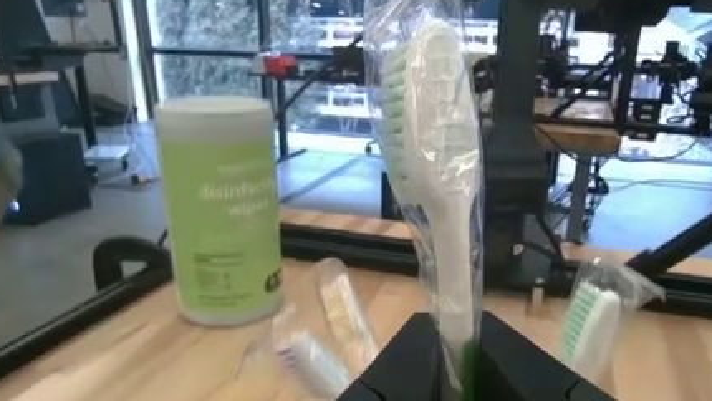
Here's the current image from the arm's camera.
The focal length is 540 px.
which one closer to camera, the spot at pixel (639, 231) or the green-and-white toothbrush located at (429, 120)? Answer in JSON.
Answer:
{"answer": "green-and-white toothbrush located at (429, 120)"}
What distance separates the spot at pixel (43, 312) from the camera (metres)? Answer in JSON.
Answer:
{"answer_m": 2.371}
In this picture, how far from the camera is the spot at pixel (437, 118) (metres)? Answer in JSON.
Answer:
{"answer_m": 0.095}
what is distance of the spot at pixel (235, 40) to the camera
In metres, please. Answer in JSON.
Answer:
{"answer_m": 5.057}
Length of the straight line joining the green-and-white toothbrush located at (429, 120) and the spot at pixel (494, 222) (metres)? Answer in JSON.
Answer:
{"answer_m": 0.532}
